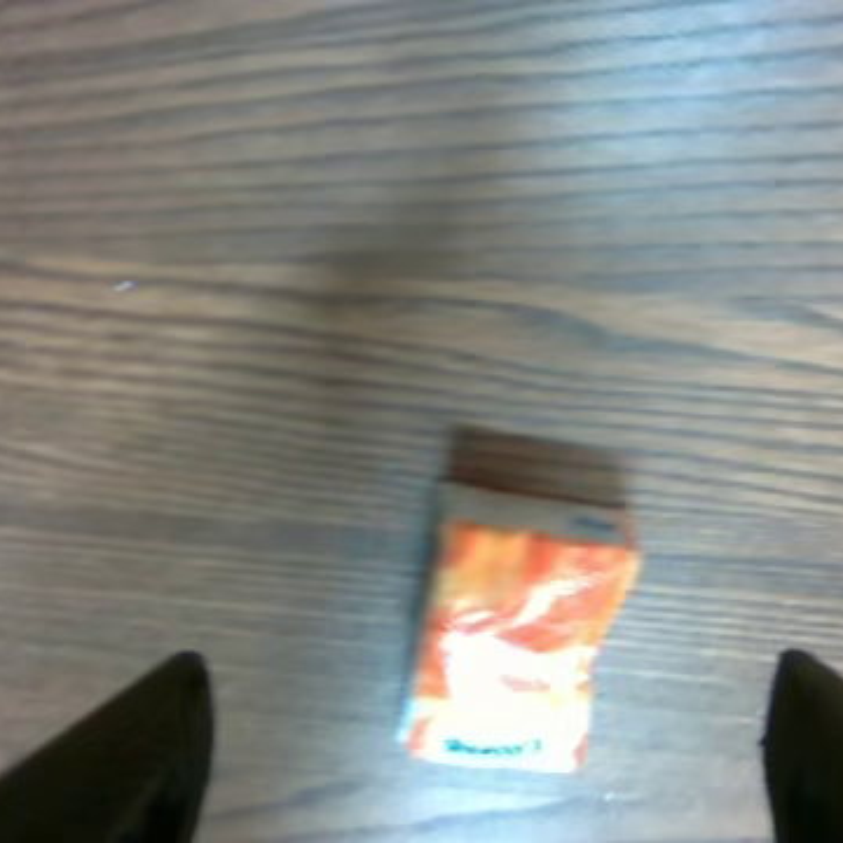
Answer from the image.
Operator: Grasp planning: width of the orange packet? (Unit: cm)
Robot: 4.5
Operator: How far off is the orange packet from whoever took this picture? (Unit: cm)
Robot: 19.0
